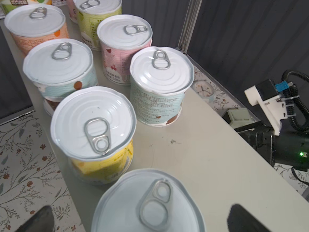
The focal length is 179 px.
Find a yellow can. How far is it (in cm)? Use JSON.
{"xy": [92, 124], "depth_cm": 16.1}
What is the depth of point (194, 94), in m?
0.272
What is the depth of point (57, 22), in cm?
24.6
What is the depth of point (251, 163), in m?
0.217
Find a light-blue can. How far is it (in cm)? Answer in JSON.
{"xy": [148, 229], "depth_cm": 11.8}
